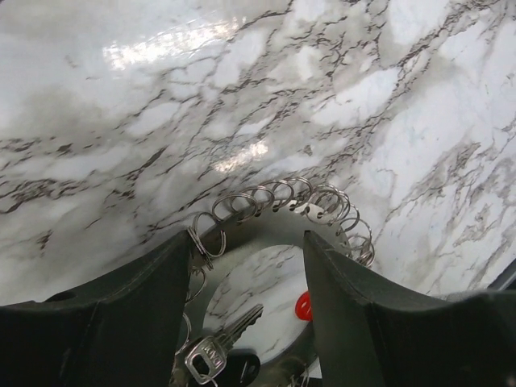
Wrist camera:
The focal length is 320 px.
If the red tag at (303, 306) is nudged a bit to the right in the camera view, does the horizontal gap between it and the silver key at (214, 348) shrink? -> no
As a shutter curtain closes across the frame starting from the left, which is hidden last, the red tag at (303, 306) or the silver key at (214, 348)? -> the red tag
